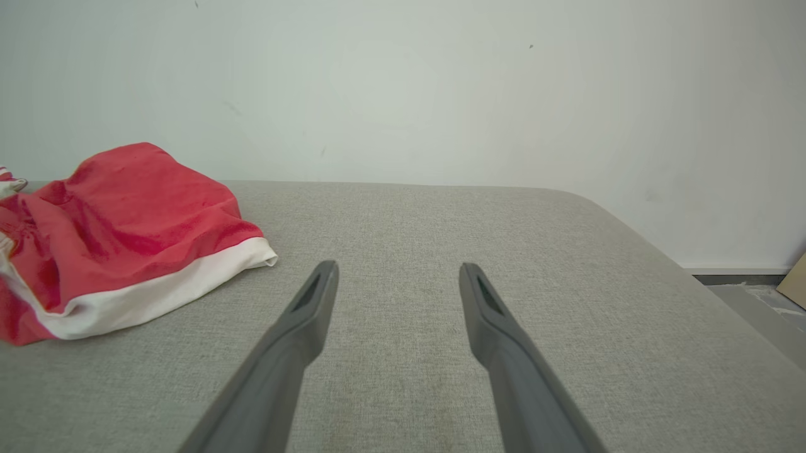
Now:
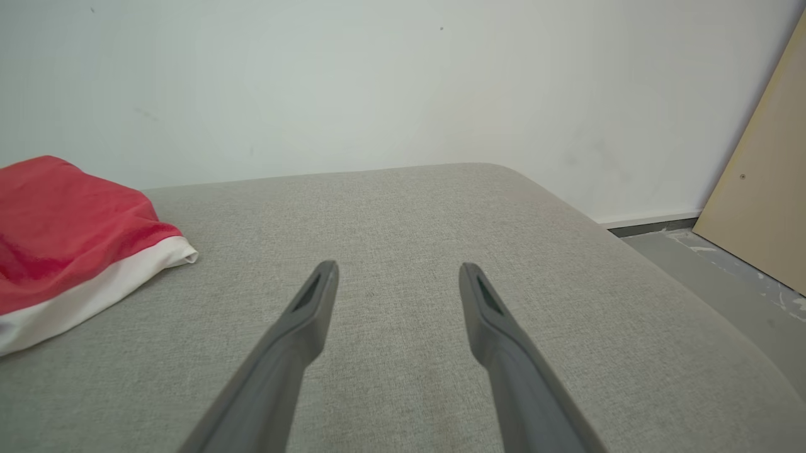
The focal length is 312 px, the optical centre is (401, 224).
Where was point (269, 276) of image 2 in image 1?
[347, 293]
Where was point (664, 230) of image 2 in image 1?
[743, 284]
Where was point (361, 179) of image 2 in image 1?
[433, 195]
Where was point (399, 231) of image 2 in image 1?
[479, 260]
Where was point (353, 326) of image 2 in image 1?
[436, 365]
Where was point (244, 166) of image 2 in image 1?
[312, 166]
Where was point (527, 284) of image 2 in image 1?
[630, 344]
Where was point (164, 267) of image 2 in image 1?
[244, 268]
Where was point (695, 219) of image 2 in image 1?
[782, 276]
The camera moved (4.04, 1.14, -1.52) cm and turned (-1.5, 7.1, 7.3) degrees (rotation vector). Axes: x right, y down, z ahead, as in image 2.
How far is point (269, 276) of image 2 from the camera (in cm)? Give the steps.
Same point in image 1: (347, 293)
Lens distortion: small
With the camera's turn undone = (347, 293) rotated by (1.5, -7.1, -7.3) degrees = (316, 295)
Disparity in x = 316 − 269 = 47 px
Pixels from centre = 316 − 401 = -85 px
Depth = (focal length × move right − pixels from centre × move ahead) ÷ disparity = (312 × 4.04 − (-85) × (-1.52)) ÷ 47 = (1260.48 − 129.2) ÷ 47 = 1131.28 ÷ 47 = 24.1 cm
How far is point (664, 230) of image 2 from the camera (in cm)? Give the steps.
Same point in image 1: (743, 284)
Lens distortion: too large to triangulate
Depth by eye ≈ 97.3 cm
